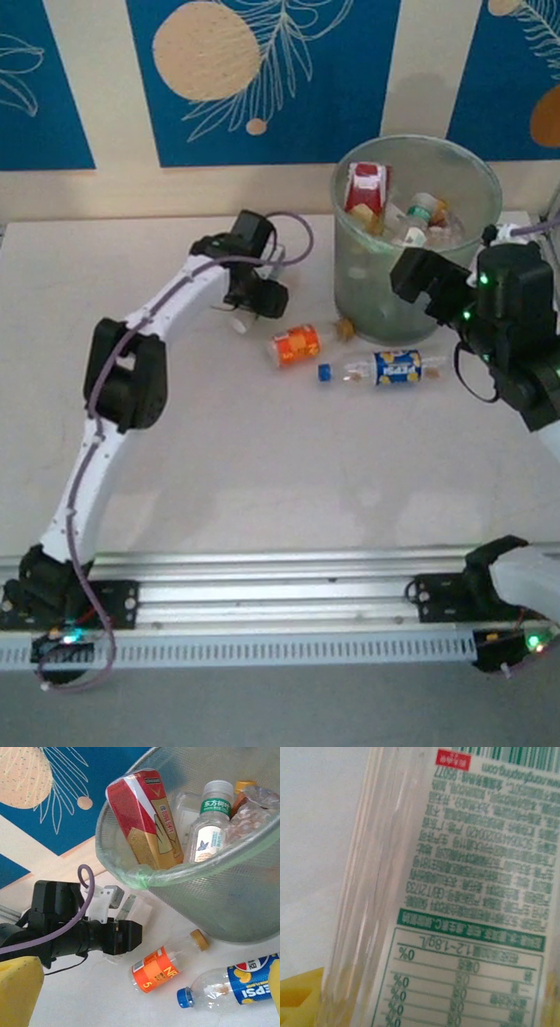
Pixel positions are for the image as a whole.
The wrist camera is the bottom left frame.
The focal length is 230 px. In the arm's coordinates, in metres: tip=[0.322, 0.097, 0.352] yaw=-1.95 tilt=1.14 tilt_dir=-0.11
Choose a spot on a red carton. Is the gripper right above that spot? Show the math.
Red carton: pixel (145, 817)
Spot straight below the gripper: (271, 1023)
Offset right in the image: about -0.056 m
Offset up in the image: about 0.208 m
Image right, in the arm's axes = (cos(yaw), sin(yaw)) = (cos(-1.95), sin(-1.95)) = (-0.370, -0.929)
Image up, in the arm's axes = (-sin(yaw), cos(yaw)) = (0.929, -0.370)
Move = offset right * image right + offset up * image up = -0.056 * (-0.370, -0.929) + 0.208 * (0.929, -0.370) = (0.214, -0.025) m
Goal = tip + move = (0.322, 0.097) + (0.214, -0.025) = (0.536, 0.072) m
Length of the move = sqrt(0.214^2 + (-0.025)^2) = 0.215 m
Lined up (within 0.02 m)? 0.215 >= 0.02, so no
